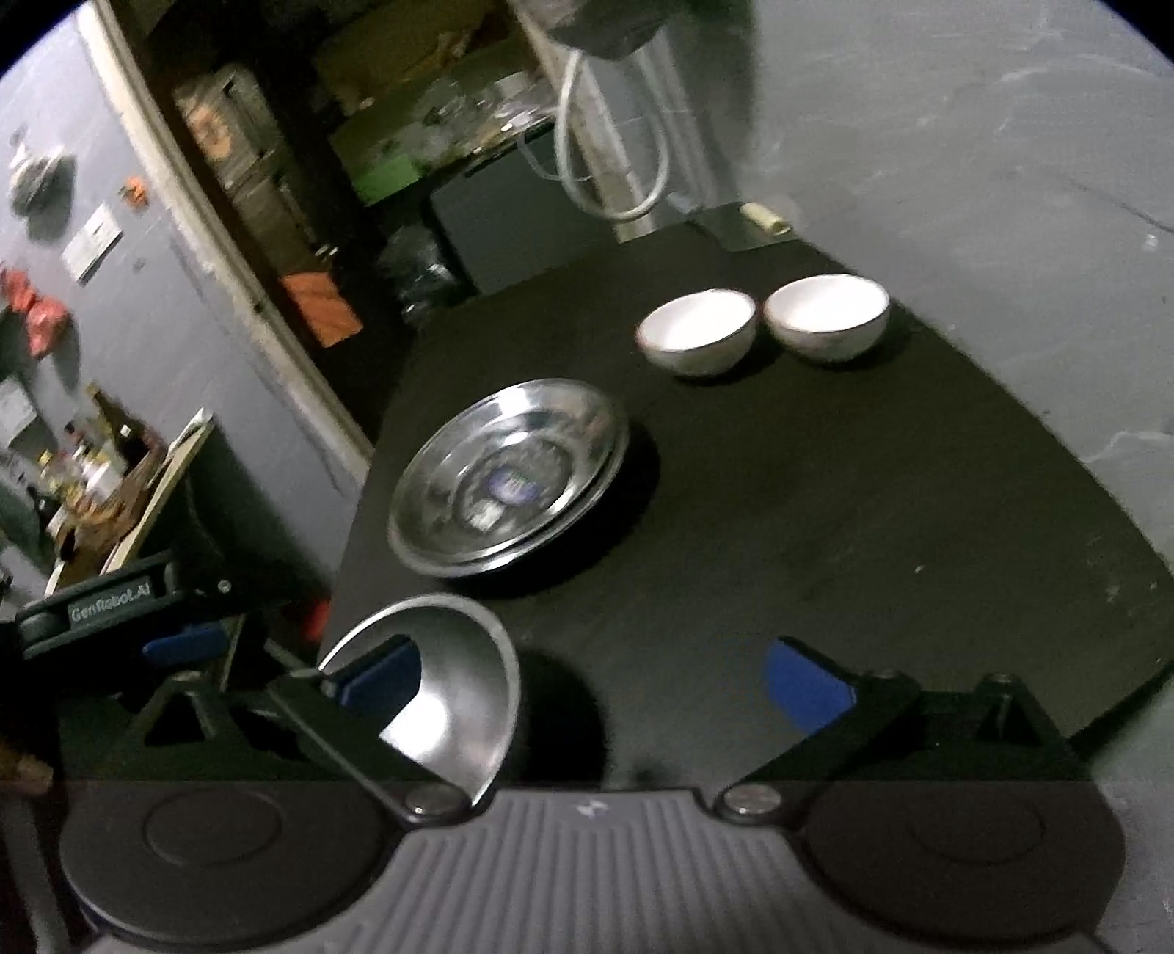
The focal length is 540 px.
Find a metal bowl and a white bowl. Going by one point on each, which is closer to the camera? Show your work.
Metal bowl: at (503, 478), depth ≈ 36.9 cm
White bowl: at (698, 349), depth ≈ 33.0 cm
Compare the depths: 33.0 < 36.9
Answer: white bowl
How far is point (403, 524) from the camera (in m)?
0.35
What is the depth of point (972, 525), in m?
0.22
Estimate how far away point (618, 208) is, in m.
0.86
